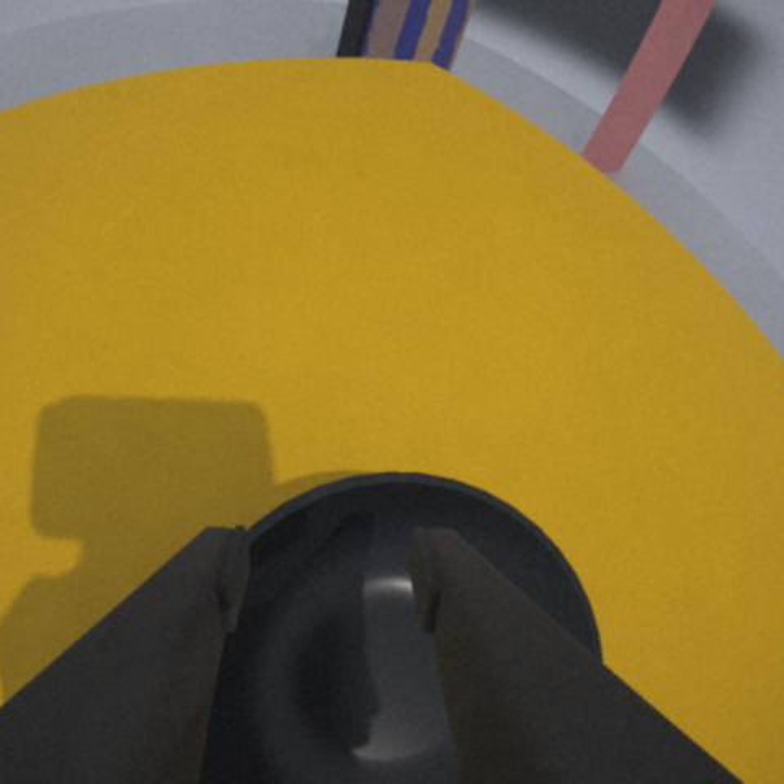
> Camera-to-bowl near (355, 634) range? (Unit: m) Tell me briefly.
Around 0.112 m.
> Tell me whether point (409, 449) is left or right of the end effector. Tell me briefly.
I'd say right.
> I need the approach-axis distance from the fingertips to point (296, 312). (Unit: m) Tell me briefly.
0.105 m or so.
> Say the move that gets the fingers lined up with the bowl. (Unit: m) Tell me briefly.
Jog 0.007 m to the right and 0.042 m down.
> Is the gripper's aim off point (296, 312) by no more than 0.05 m? Answer yes or no.
yes
> Straight-line distance, gripper fingertips to point (348, 451)? (Unit: m) Tell me briefly.
That's about 0.064 m.
